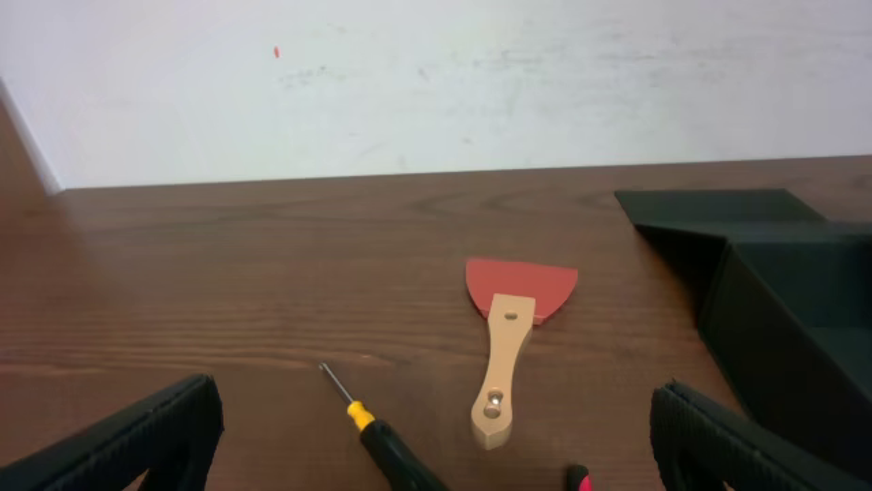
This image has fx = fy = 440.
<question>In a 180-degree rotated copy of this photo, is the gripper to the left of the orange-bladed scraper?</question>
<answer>no</answer>
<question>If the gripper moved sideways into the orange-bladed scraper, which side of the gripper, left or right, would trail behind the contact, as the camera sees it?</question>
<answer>left</answer>
